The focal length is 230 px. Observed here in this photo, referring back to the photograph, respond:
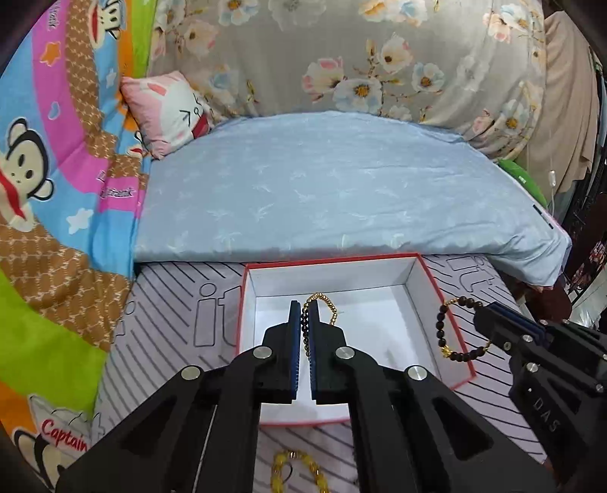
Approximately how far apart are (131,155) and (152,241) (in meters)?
0.361

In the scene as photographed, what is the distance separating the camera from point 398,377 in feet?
0.202

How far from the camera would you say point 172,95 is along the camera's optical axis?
60.5 cm

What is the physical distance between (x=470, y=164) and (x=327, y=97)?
655 mm

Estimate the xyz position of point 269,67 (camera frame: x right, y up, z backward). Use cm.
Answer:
(-13.6, 72.1, -73.4)

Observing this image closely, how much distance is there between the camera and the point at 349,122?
33.58 inches

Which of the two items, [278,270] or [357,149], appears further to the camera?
[357,149]

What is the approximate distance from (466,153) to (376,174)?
26.15 inches

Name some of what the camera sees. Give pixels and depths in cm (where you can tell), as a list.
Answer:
- striped grey cloth [171,303]: 29.7 cm
- red-rimmed white box [330,276]: 29.6 cm
- yellow bead bracelet [300,472]
- folded blue blanket [323,182]: 48.5 cm
- thin gold bead chain [328,303]

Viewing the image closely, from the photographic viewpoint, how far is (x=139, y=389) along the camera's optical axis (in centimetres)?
19.4

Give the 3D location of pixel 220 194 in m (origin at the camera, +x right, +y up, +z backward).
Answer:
(-0.169, 0.105, -0.449)

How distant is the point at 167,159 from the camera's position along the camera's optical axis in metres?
0.624

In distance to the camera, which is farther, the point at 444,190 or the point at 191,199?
the point at 444,190

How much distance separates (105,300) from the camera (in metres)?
0.283

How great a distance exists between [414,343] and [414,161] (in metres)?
0.564

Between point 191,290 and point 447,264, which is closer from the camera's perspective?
point 191,290

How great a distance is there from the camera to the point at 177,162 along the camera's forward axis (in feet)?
1.968

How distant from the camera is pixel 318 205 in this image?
1.376 ft
